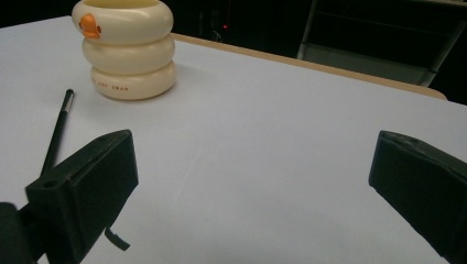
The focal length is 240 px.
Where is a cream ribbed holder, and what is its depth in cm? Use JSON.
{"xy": [123, 26], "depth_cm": 22.8}
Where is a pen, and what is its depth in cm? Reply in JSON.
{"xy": [49, 162], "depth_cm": 19.4}
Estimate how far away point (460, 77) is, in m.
1.42
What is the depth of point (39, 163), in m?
0.20
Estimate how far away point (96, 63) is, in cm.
25.3
